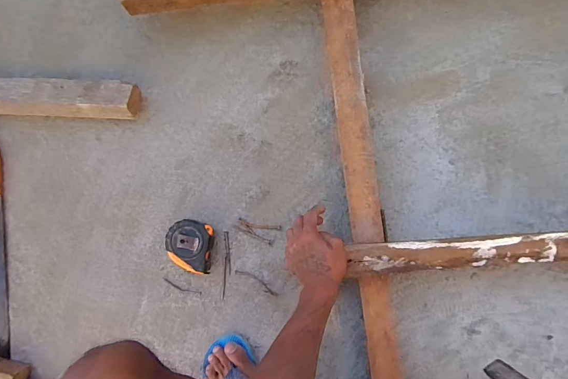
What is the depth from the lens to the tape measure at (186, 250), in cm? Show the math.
Opposite edges: (190, 219), (190, 272)
True span across the view ≈ 9.2 cm
Apparent span = 272 - 219 = 53 px
Focal length ≈ 350 px
Depth = focal length · true span / apparent span = 350 · 9.2 / 53 = 60.8 cm
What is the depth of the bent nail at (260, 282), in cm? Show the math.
Opposite edges: (236, 269), (278, 295)
True span across the view ≈ 8.6 cm
Apparent span = √((278 - 236)² + (295 - 269)²) = 49 px
Depth = focal length · true span / apparent span = 350 · 8.6 / 49 = 61.4 cm
